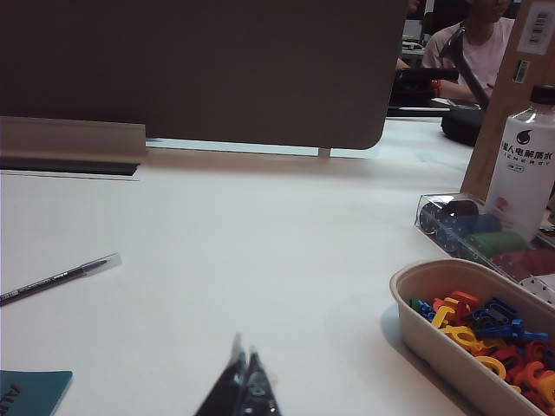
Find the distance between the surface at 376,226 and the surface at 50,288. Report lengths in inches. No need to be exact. 15 inches
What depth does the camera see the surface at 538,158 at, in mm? 447 millimetres
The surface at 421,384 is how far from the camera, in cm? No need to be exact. 29 centimetres
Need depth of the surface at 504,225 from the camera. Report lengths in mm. 473 millimetres
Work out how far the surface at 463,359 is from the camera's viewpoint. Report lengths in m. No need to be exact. 0.26 metres
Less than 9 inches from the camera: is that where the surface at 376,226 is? no
